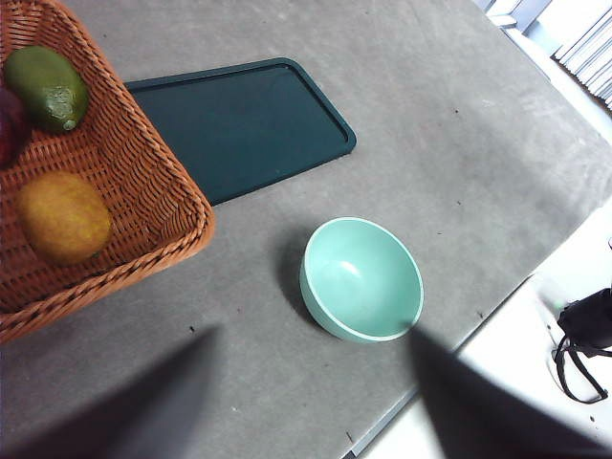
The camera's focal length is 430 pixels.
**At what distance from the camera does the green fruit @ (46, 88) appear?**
Around 35.0 cm.

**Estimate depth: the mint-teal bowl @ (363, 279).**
Around 44.5 cm.

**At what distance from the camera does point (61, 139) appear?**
Around 38.8 cm.

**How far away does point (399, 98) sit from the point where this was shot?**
Around 65.8 cm.

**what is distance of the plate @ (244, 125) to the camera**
Around 49.6 cm.

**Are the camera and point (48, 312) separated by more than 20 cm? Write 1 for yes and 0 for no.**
1

